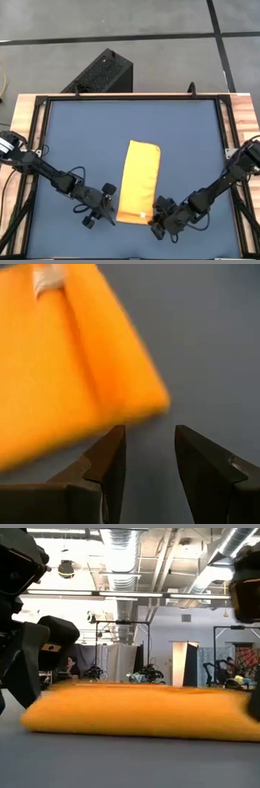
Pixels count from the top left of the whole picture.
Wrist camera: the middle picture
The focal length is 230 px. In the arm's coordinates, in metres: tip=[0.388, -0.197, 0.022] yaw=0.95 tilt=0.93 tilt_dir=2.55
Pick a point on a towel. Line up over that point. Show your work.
Towel: pixel (3, 372)
Going straight down, the gripper lands at: (147, 453)
Offset right in the image: about -0.088 m
Offset up in the image: about 0.046 m
Image right, in the arm's axes = (cos(yaw), sin(yaw)) = (cos(0.95), sin(0.95)) = (0.582, 0.813)
Image up, in the arm's axes = (-sin(yaw), cos(yaw)) = (-0.813, 0.582)
Move = offset right * image right + offset up * image up = -0.088 * (0.582, 0.813) + 0.046 * (-0.813, 0.582) = (-0.089, -0.045) m
Goal = tip + move = (0.388, -0.197) + (-0.089, -0.045) = (0.299, -0.242) m
Length of the move = sqrt((-0.089)^2 + (-0.045)^2) = 0.100 m
Lined up before moving (within 0.02 m)? 0.100 >= 0.02, so no
